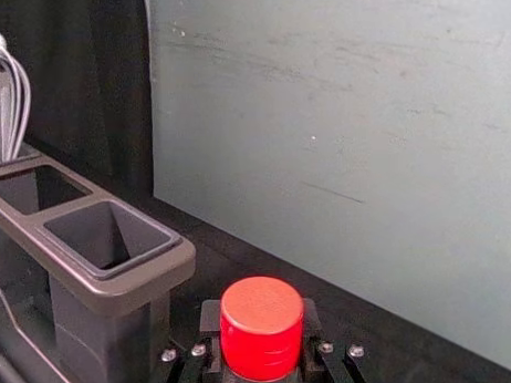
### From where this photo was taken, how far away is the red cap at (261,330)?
12.0 cm.

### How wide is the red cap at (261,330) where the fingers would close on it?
Around 2.4 cm across.

